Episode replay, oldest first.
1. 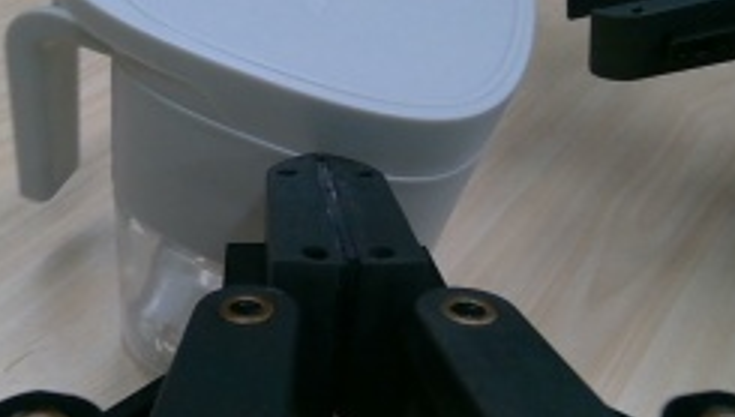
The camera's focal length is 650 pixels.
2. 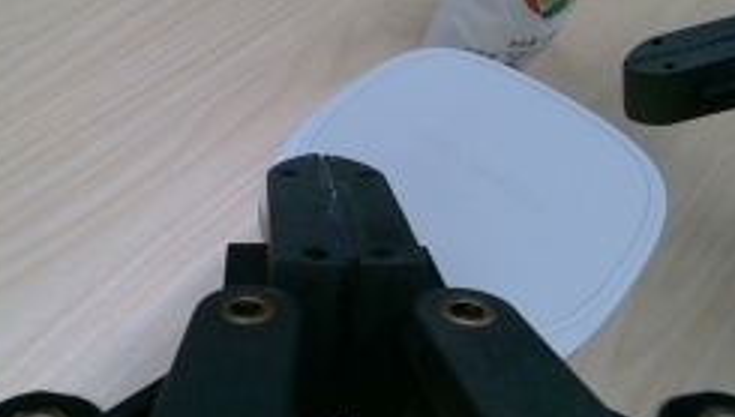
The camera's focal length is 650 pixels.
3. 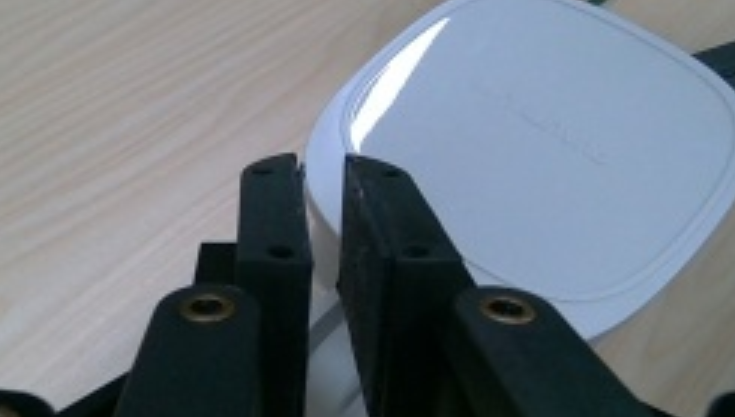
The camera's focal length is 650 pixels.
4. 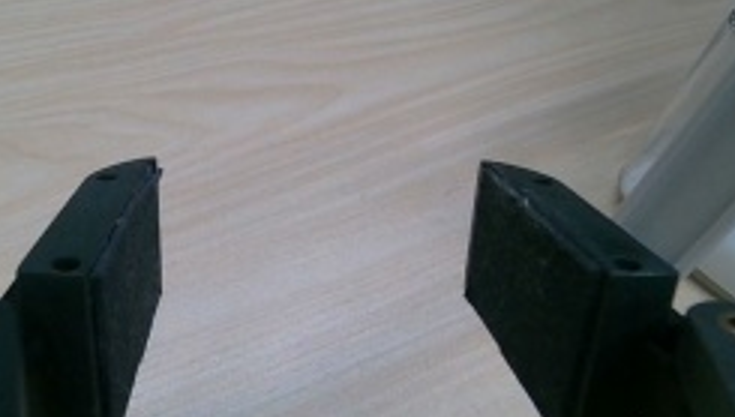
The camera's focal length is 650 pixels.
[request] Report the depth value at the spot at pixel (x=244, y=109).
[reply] Estimated at 0.227 meters.
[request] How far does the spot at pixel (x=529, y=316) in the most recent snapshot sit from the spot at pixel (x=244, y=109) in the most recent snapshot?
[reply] 0.155 meters or so.
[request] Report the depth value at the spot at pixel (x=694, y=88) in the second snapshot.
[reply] 0.212 meters or so.
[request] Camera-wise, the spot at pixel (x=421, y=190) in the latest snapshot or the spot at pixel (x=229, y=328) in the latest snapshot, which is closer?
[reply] That would be the spot at pixel (x=229, y=328) in the latest snapshot.
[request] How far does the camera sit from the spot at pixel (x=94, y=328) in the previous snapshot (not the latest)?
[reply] That's 0.218 meters.
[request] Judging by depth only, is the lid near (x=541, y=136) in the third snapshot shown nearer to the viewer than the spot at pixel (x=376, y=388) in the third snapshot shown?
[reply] No.
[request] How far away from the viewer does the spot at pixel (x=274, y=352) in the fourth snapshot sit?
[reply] Around 0.166 meters.
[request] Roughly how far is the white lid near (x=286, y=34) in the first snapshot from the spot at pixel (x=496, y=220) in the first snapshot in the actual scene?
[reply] 0.161 meters or so.
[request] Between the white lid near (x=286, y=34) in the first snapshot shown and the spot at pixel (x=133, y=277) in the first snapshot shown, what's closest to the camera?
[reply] I'd say the white lid near (x=286, y=34) in the first snapshot shown.
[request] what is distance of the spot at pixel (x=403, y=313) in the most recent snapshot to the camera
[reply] Approximately 0.183 meters.
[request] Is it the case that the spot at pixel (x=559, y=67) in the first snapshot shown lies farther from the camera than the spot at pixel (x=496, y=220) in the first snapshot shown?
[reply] Yes.
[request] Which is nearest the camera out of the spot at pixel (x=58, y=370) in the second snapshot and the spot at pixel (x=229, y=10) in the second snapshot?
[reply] Should be the spot at pixel (x=58, y=370) in the second snapshot.
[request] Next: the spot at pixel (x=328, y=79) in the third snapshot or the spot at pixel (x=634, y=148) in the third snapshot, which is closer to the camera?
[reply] Pretty sure it's the spot at pixel (x=634, y=148) in the third snapshot.
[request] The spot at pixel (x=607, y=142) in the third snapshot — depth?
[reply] It's roughly 0.131 meters from the lens.
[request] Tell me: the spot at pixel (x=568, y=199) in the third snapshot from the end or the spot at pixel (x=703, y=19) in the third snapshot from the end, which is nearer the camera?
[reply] the spot at pixel (x=568, y=199) in the third snapshot from the end
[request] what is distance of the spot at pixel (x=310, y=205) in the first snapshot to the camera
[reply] The spot at pixel (x=310, y=205) in the first snapshot sits about 0.094 meters away.
